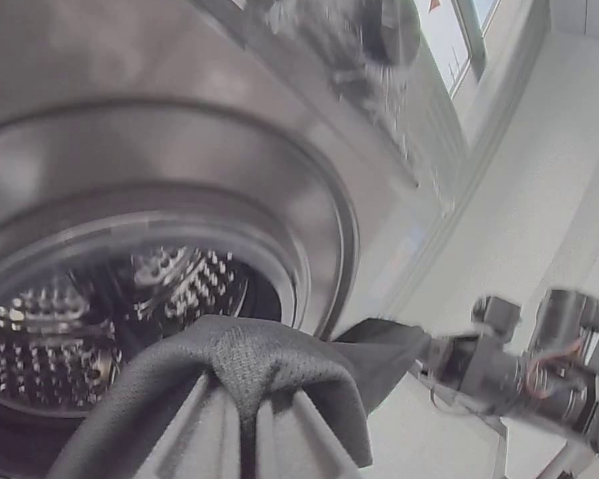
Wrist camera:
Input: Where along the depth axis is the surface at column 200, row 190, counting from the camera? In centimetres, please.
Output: 19.8 centimetres
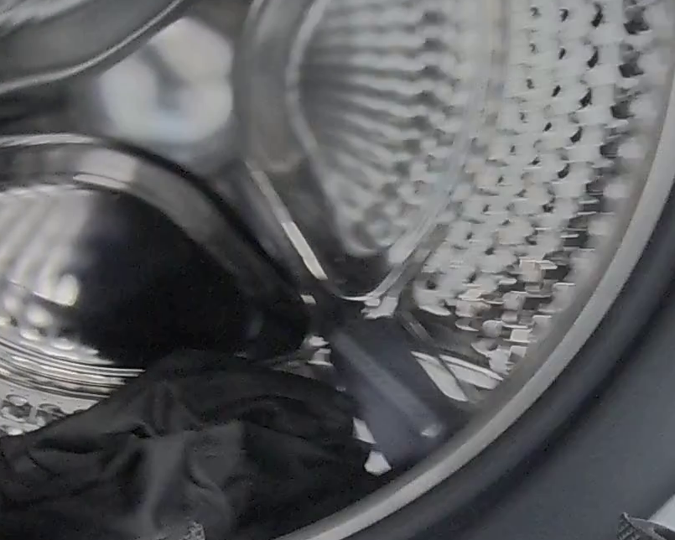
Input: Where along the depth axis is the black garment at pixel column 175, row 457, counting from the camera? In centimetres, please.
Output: 19.0 centimetres
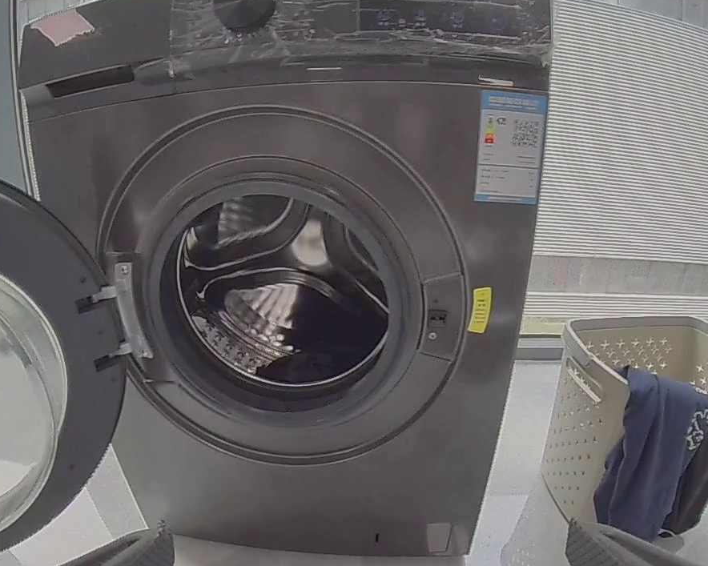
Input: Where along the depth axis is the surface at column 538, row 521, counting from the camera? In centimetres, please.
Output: 68.4 centimetres
